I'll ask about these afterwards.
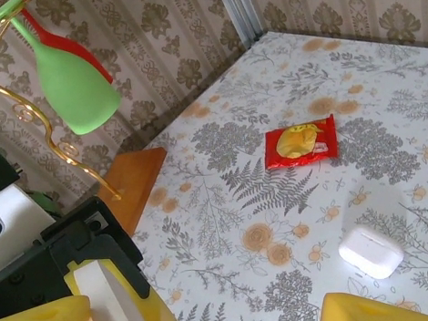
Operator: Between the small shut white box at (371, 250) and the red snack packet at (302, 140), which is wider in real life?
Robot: red snack packet
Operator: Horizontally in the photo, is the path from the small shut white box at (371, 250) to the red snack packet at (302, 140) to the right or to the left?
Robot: left
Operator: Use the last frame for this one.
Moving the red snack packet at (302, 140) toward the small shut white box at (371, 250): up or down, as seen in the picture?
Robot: down
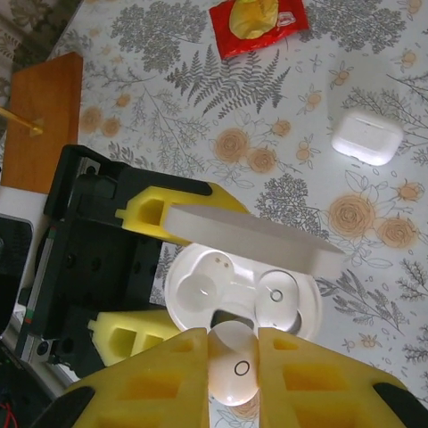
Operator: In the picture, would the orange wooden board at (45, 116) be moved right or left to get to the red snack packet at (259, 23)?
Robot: right
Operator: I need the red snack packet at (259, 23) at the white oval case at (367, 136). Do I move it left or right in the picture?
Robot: right
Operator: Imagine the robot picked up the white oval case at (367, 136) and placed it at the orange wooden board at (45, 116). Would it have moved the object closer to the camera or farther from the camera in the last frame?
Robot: farther
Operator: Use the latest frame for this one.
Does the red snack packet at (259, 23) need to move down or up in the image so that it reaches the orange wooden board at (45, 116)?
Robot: down
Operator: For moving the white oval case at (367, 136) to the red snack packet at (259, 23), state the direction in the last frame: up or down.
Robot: up
